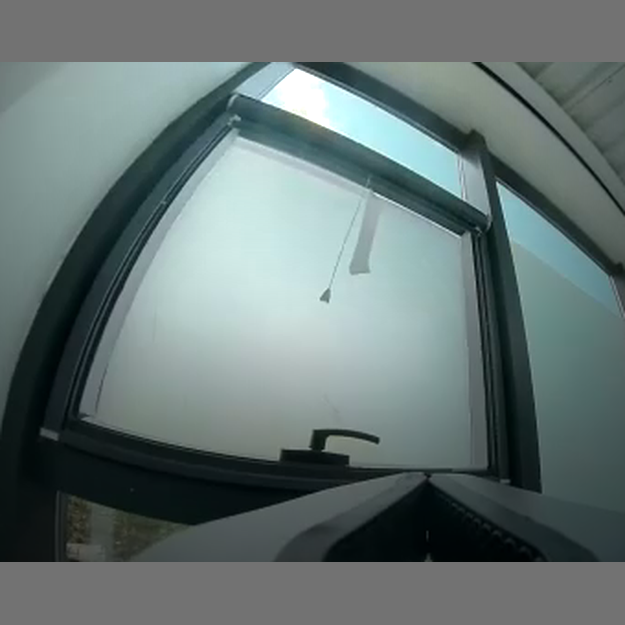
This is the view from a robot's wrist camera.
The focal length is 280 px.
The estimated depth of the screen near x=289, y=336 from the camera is 54.3 cm.
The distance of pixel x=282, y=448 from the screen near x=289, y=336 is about 20.2 cm.
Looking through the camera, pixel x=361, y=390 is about 52.6 cm away.
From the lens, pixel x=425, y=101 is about 105.2 cm away.
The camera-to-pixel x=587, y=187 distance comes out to 99.6 cm.
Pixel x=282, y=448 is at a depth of 43.9 cm.
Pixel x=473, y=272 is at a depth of 70.8 cm.
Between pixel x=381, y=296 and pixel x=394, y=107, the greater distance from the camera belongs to pixel x=394, y=107.
